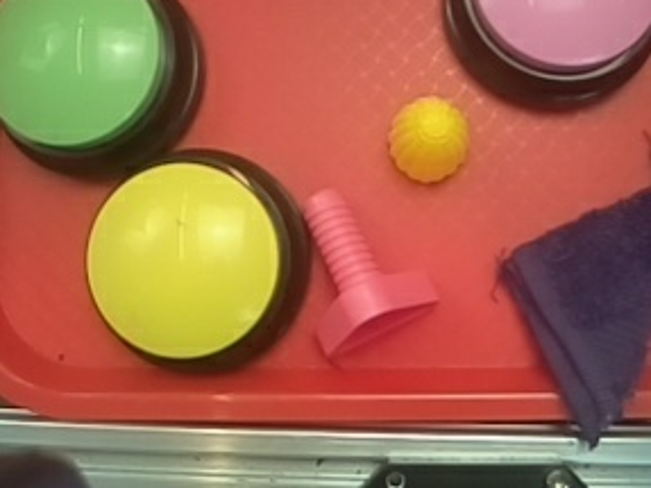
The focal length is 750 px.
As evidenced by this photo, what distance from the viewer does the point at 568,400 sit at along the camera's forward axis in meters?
0.275

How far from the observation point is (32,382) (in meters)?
0.298

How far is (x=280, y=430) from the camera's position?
295 millimetres

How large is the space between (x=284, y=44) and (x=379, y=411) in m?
0.152

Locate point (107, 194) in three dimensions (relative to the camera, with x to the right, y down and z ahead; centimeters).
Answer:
(-8.8, -2.0, 31.0)

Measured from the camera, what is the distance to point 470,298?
11.60 inches

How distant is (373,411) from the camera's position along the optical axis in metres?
0.287

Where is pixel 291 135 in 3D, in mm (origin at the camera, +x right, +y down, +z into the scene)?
(-14, -44, 305)

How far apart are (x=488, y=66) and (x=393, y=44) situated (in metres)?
0.042

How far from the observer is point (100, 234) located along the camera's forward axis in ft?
0.920

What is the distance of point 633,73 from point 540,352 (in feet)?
0.382

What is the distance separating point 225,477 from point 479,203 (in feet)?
0.481

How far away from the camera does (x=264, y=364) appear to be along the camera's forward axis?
0.988ft

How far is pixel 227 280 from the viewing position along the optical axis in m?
0.275

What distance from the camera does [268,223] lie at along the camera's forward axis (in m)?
0.278

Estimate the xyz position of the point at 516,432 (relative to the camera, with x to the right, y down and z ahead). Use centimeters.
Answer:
(7.3, 7.3, 28.5)

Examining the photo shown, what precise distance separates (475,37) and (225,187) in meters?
0.110

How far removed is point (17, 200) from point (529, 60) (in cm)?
21.1
